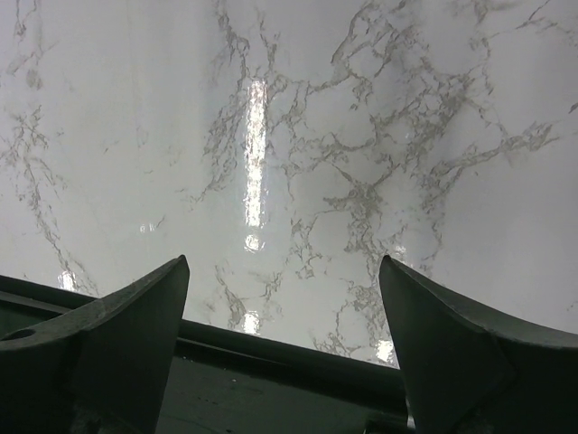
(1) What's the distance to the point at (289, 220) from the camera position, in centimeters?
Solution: about 22.5 cm
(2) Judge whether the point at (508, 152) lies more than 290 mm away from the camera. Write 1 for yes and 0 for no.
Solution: 0
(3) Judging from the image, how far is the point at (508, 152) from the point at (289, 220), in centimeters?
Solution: about 12.7 cm
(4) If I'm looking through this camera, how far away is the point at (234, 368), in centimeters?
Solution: about 28.0 cm
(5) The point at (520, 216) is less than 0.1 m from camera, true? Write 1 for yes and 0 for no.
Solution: 0
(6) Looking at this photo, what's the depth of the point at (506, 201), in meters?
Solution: about 0.189 m
